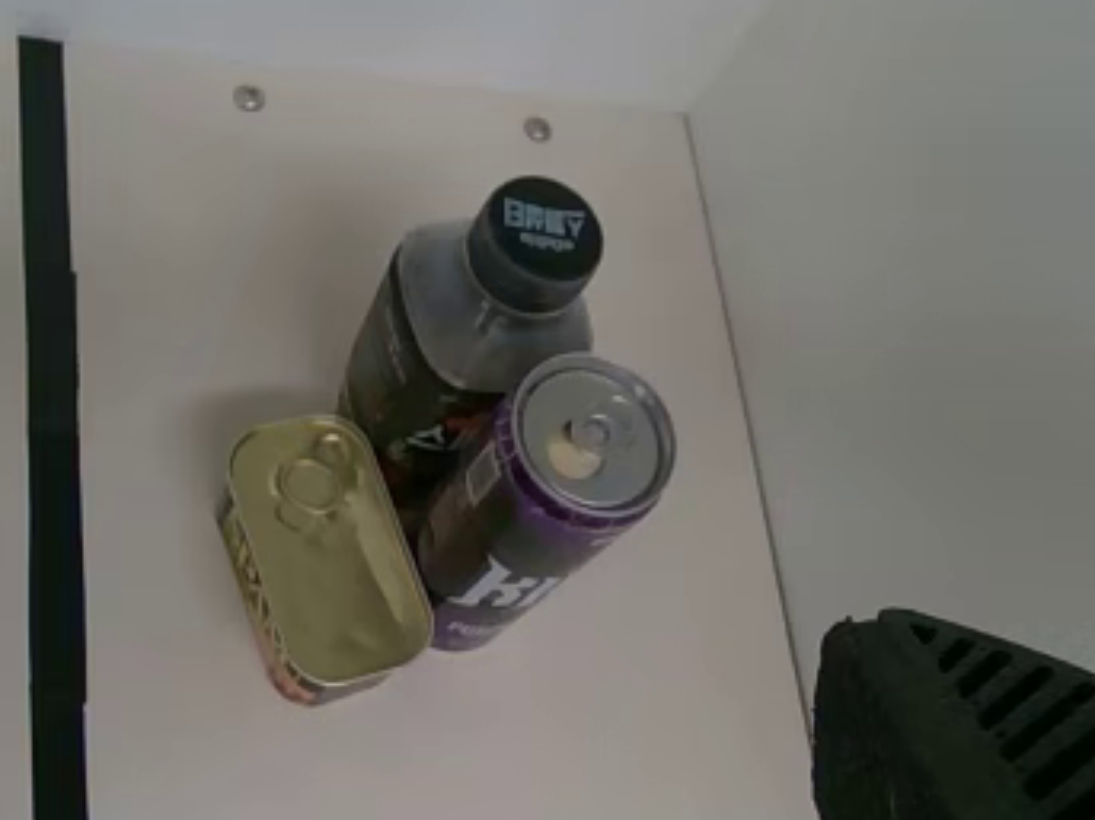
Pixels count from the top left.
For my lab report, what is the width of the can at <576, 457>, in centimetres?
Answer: Best guess: 5.1 cm.
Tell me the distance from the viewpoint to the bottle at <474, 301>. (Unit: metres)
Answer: Roughly 0.402 m.
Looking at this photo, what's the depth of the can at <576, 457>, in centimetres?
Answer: It's roughly 38.1 cm from the lens.
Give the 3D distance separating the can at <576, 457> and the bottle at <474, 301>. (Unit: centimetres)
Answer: About 6.4 cm.
